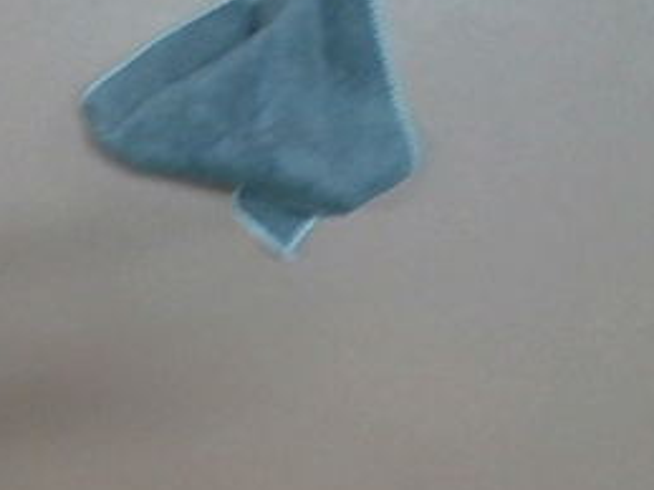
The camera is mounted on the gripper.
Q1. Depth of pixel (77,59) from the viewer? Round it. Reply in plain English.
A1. Pixel (77,59) is at a depth of 56 centimetres.

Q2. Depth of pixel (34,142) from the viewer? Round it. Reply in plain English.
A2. Pixel (34,142) is at a depth of 56 centimetres.

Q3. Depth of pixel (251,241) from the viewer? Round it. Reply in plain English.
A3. Pixel (251,241) is at a depth of 59 centimetres.

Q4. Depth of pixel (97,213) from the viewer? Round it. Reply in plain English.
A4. Pixel (97,213) is at a depth of 57 centimetres.

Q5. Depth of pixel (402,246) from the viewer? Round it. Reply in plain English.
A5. Pixel (402,246) is at a depth of 61 centimetres.

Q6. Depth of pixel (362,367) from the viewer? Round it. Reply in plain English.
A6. Pixel (362,367) is at a depth of 62 centimetres.

